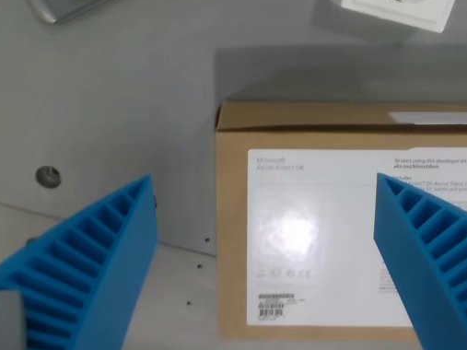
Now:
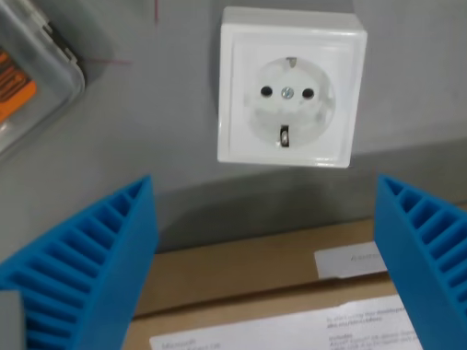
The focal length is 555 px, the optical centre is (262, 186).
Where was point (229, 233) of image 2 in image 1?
[311, 95]
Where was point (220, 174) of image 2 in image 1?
[318, 38]
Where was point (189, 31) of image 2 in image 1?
out of view
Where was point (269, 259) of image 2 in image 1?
[350, 112]
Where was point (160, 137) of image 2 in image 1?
out of view
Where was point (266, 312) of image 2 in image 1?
[349, 144]
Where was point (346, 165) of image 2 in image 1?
[441, 30]
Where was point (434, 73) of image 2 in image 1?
out of view
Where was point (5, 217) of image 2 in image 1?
[128, 41]
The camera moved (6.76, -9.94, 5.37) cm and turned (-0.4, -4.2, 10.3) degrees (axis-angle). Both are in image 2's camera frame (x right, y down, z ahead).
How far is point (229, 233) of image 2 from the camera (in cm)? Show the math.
In image 1: (311, 95)
Lens distortion: small
Without the rotation = (311, 95) rotated by (0.4, 4.2, -10.3) degrees = (335, 79)
Shift in y = 79 - 233 = -154 px
Pixels from centre = 79 - 186 = -107 px
Depth = (focal length × move down - pixels from centre × move ahead) / shift = (555 × (-9.94) - (-107) × 5.37) / (-154) = (-5516.7 - (-574.59)) / (-154) = -4942.11 / (-154) = 32.1 cm
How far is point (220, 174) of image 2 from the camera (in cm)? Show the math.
In image 1: (318, 38)
Lens distortion: small
Without the rotation = (318, 38) rotated by (0.4, 4.2, -10.3) degrees = (331, 21)
Shift in y = 21 - 174 = -153 px
Pixels from centre = 21 - 186 = -165 px
Depth = (focal length × move down - pixels from centre × move ahead) / shift = (555 × (-9.94) - (-165) × 5.37) / (-153) = (-5516.7 - (-886.05)) / (-153) = -4630.65 / (-153) = 30.3 cm
